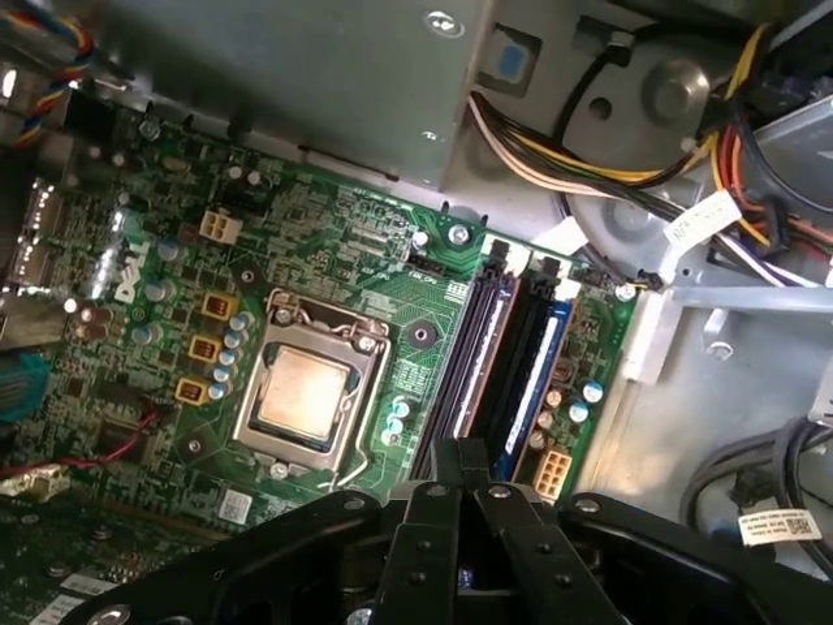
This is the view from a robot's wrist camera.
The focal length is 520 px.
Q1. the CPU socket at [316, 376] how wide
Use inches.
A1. approx. 2.0 in

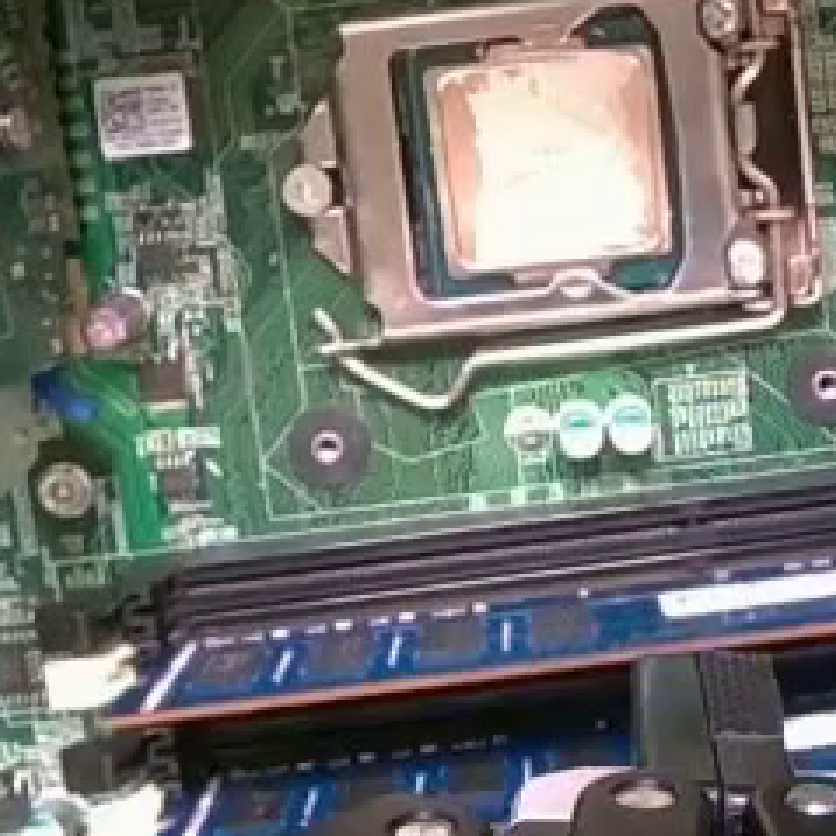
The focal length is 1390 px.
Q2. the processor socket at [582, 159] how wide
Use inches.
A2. approx. 2.8 in

